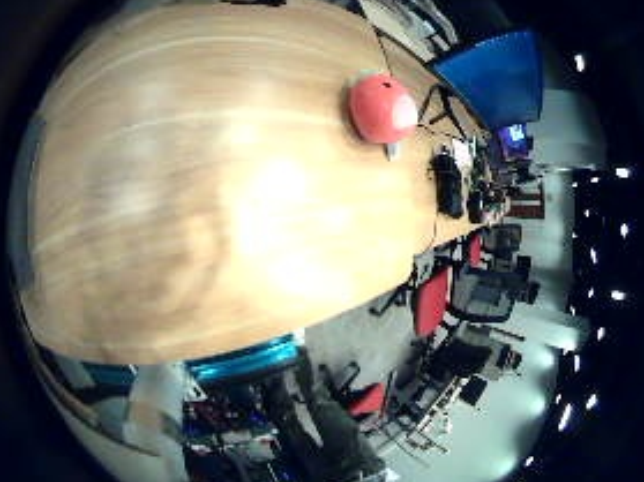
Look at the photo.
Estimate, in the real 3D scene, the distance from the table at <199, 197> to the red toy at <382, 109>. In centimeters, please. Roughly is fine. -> 26 centimeters.
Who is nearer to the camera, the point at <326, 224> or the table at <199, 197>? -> The table at <199, 197>.
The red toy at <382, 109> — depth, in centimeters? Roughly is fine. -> 19 centimeters.
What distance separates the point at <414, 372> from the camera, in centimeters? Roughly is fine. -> 223 centimeters.
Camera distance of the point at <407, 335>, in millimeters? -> 1809 millimeters.
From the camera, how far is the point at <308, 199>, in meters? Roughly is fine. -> 0.24 meters.
